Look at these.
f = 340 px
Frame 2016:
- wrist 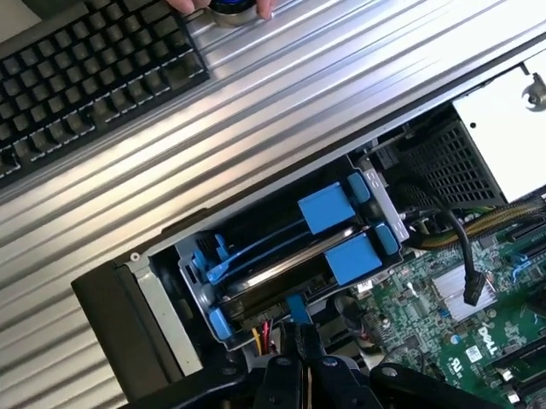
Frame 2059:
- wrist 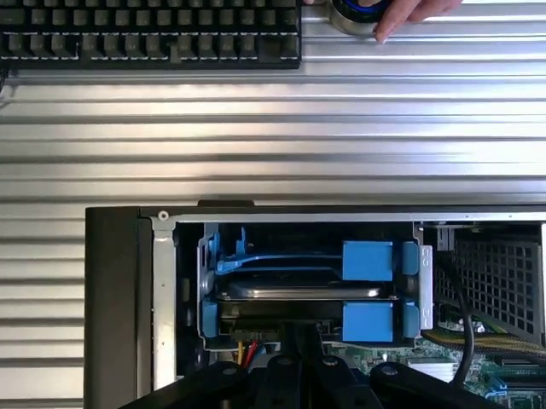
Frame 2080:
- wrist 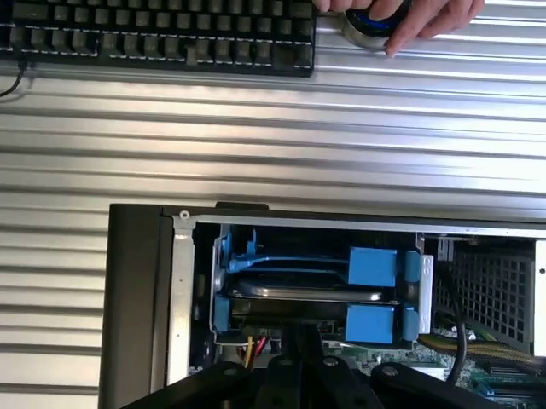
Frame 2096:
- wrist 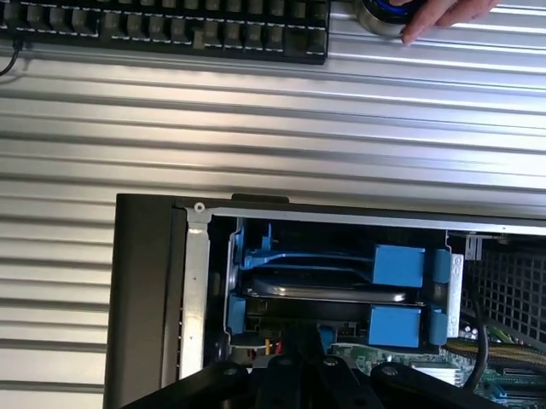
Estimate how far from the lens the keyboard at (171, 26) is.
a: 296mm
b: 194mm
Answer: a: 296mm
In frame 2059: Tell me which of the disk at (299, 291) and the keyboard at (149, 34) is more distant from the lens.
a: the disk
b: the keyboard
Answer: b: the keyboard
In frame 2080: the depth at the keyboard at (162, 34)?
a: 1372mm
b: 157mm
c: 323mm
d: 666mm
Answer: c: 323mm
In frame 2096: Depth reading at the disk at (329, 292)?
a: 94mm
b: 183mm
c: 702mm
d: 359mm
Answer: b: 183mm
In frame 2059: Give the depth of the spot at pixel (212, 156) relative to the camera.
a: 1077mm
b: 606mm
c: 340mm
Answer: c: 340mm
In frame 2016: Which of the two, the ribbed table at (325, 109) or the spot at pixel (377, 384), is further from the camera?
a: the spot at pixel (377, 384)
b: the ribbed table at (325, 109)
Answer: b: the ribbed table at (325, 109)
